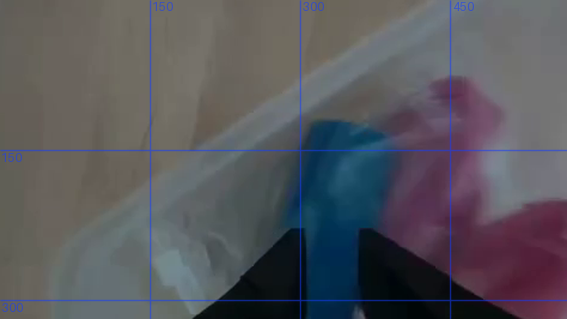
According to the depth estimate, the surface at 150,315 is one hundred seventy-four millimetres from the camera.
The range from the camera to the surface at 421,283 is seventy millimetres.
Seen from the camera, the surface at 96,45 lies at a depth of one hundred sixty-four millimetres.
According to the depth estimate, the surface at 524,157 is two hundred six millimetres from the camera.
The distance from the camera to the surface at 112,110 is one hundred sixty-seven millimetres.
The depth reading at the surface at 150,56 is one hundred sixty-eight millimetres.
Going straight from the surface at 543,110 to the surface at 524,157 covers twenty-seven millimetres.
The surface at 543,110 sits two hundred five millimetres from the camera.
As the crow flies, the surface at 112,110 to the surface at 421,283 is one hundred forty-five millimetres.
